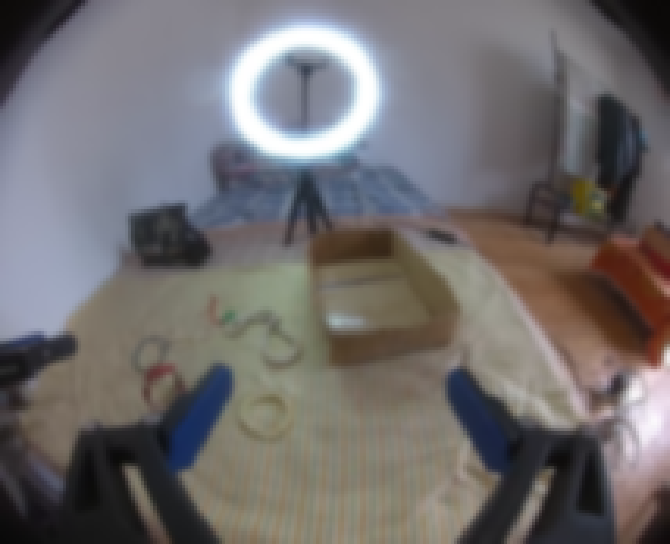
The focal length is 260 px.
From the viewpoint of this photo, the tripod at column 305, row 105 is 370 millimetres away.
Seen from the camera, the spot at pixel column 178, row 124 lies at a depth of 753 millimetres.
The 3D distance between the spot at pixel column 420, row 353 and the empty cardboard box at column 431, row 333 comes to 43 millimetres.
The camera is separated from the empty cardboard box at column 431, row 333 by 288 millimetres.
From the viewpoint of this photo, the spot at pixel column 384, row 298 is 406 millimetres away.
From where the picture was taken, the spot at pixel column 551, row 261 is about 1157 millimetres away.
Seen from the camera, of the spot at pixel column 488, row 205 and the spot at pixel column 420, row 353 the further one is the spot at pixel column 488, row 205.
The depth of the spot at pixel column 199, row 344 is 342 millimetres.
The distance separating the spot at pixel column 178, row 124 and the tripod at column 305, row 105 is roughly 802 millimetres.
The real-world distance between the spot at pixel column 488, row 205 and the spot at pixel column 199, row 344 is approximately 2144 millimetres.
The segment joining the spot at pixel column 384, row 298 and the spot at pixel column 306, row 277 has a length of 151 millimetres.
